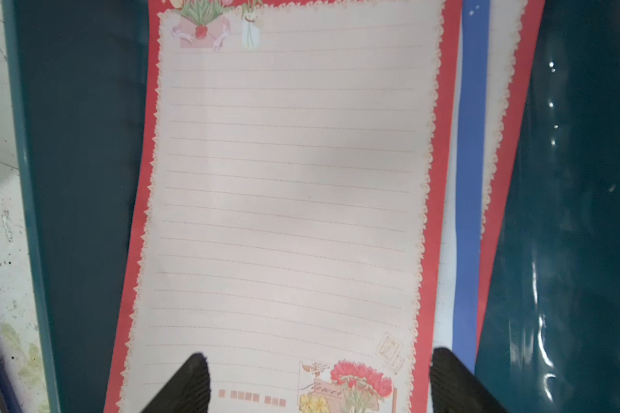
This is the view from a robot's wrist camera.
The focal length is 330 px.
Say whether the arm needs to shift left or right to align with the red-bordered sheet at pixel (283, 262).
Left.

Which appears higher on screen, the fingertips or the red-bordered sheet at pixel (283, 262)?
The red-bordered sheet at pixel (283, 262).

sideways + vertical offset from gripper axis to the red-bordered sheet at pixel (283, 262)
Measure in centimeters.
2 centimetres to the left, then 3 centimetres down.

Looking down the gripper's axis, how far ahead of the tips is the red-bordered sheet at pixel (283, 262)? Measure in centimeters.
8 centimetres.

